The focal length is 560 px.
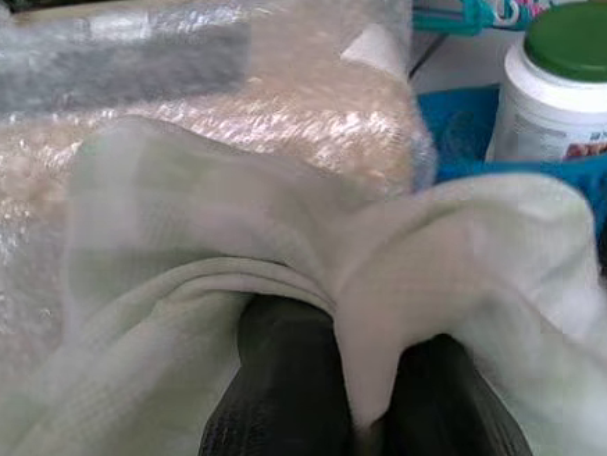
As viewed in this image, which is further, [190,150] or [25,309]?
[25,309]

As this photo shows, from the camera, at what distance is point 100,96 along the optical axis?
314mm

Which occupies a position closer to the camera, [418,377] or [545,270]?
[418,377]

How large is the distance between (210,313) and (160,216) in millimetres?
25

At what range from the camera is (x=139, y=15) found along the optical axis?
340 mm

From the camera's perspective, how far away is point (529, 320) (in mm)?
71

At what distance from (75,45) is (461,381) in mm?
337

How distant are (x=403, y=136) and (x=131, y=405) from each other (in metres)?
0.240

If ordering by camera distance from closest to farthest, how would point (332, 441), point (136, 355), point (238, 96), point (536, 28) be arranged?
point (332, 441) < point (136, 355) < point (238, 96) < point (536, 28)

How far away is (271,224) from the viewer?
0.289ft

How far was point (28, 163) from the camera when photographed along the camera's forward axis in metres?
0.301

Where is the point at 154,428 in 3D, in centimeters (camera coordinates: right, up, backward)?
(-2.5, -3.4, -9.1)

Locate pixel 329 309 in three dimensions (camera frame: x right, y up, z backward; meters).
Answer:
(0.003, -0.011, -0.074)

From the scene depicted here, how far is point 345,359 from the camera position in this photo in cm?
6.3

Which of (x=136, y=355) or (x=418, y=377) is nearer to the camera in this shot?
(x=418, y=377)

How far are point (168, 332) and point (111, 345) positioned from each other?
0.012 m

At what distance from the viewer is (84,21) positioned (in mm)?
343

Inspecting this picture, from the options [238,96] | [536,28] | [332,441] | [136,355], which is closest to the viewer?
[332,441]

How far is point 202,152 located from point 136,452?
0.057m

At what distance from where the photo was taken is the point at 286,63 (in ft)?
1.038

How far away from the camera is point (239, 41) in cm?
33.0

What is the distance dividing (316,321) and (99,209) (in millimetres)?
58

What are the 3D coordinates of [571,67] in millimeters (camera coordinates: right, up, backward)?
(248, 148, -529)
